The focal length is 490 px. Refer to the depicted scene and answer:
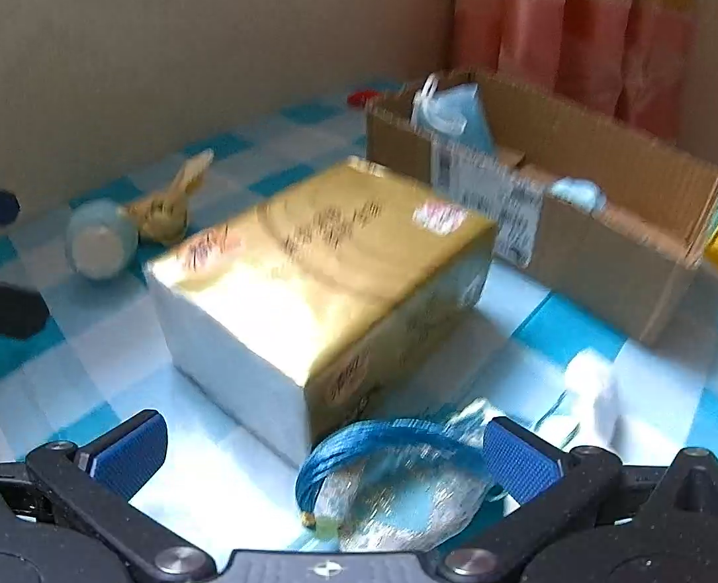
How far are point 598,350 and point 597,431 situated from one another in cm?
8.8

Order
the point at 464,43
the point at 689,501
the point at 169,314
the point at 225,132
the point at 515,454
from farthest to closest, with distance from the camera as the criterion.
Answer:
the point at 464,43 → the point at 225,132 → the point at 169,314 → the point at 515,454 → the point at 689,501

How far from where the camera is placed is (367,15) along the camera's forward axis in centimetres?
51.0

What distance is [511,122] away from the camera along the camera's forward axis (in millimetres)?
377

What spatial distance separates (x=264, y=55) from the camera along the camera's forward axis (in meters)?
0.437

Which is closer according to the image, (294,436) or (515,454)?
(515,454)

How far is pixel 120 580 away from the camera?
4.8 cm

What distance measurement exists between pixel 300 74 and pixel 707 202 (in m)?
0.405

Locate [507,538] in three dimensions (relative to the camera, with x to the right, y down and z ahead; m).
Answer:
(0.022, 0.035, 0.062)

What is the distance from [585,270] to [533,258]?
3.4 cm

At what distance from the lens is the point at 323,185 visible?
240 mm

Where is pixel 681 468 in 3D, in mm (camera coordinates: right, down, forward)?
(61, 32, 73)

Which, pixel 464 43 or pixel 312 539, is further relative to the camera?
pixel 464 43

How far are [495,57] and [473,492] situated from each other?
0.594 meters

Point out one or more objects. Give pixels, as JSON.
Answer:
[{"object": "clear bag", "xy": [398, 476]}]

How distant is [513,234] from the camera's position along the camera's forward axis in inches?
10.91

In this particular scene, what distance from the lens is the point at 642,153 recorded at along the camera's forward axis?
12.04 inches

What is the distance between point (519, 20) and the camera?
18.81 inches
